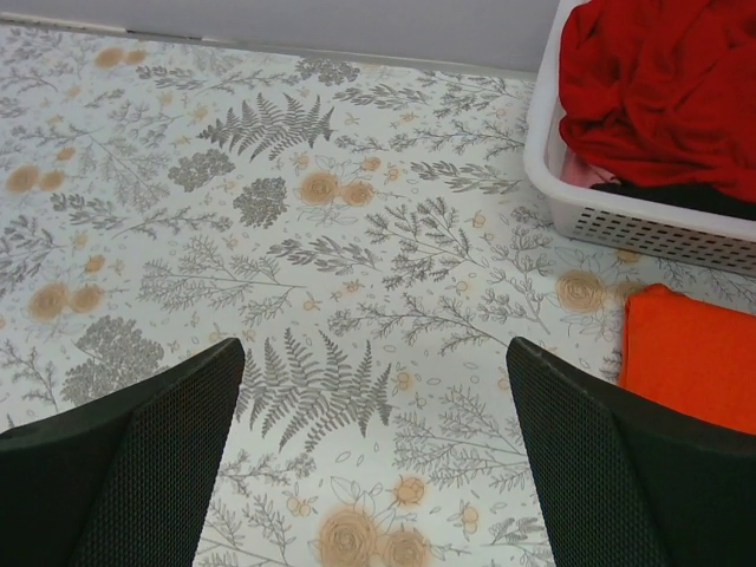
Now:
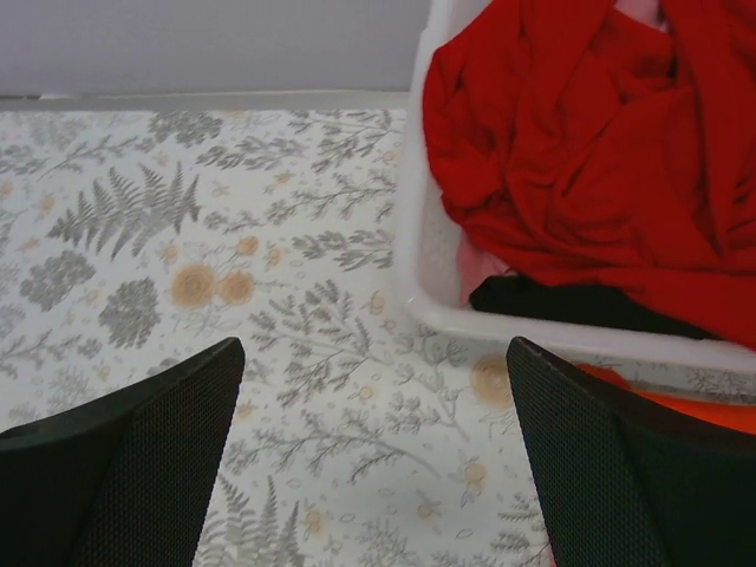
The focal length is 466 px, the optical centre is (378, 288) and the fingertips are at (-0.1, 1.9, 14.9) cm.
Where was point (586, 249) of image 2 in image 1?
[688, 154]
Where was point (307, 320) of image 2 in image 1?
[416, 225]
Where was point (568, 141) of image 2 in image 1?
[680, 76]
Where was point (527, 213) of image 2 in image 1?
[640, 126]
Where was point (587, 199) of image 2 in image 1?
[694, 115]
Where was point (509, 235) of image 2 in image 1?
[618, 148]
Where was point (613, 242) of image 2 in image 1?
[711, 152]
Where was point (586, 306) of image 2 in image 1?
[682, 196]
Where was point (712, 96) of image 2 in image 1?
out of view
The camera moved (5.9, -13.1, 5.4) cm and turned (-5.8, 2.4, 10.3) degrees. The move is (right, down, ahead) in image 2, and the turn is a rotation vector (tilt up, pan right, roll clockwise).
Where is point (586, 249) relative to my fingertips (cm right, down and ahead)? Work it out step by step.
Match in image 1: (688, 154)
Lens distortion: small
Without the rotation = (688, 154) rotated by (5.8, -2.4, -10.3) degrees = (639, 52)
Shift in y = 52 - 249 = -197 px
Pixels from centre = 52 - 288 = -236 px
Depth = (focal length · move down - pixels from centre · move ahead) / shift = (466 · (-13.1) - (-236) · 5.4) / (-197) = (-6104.6 - (-1274.4)) / (-197) = -4830.2 / (-197) = 24.5 cm
Right of the camera = (x - centre x) · depth / focal length = (586 - 378) · 24.5 / 466 = 10.9 cm
Down from the camera = (y - centre y) · depth / focal length = (249 - 288) · 24.5 / 466 = -2.1 cm
From the fingertips = (right, down, depth) - fingertips = (10.9, -2.1, 24.5) - (-0.1, 1.9, 14.9) = (11.0, -4.0, 9.6) cm
Between the fingers? no
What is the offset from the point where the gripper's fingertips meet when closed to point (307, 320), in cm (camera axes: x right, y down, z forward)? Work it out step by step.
Match in image 1: (416, 225)
Lens distortion: small
Without the rotation = (416, 225) rotated by (5.8, -2.4, -10.3) degrees = (381, 172)
Shift in y = 172 - 320 = -148 px
Pixels from centre = 172 - 288 = -116 px
Depth = (focal length · move down - pixels from centre · move ahead) / shift = (466 · (-13.1) - (-116) · 5.4) / (-148) = (-6104.6 - (-626.4)) / (-148) = -5478.2 / (-148) = 37.0 cm
Right of the camera = (x - centre x) · depth / focal length = (307 - 378) · 37.0 / 466 = -5.6 cm
Down from the camera = (y - centre y) · depth / focal length = (320 - 288) · 37.0 / 466 = 2.5 cm
From the fingertips = (right, down, depth) - fingertips = (-5.6, 2.5, 37.0) - (-0.1, 1.9, 14.9) = (-5.5, 0.6, 22.1) cm
Between the fingers? no
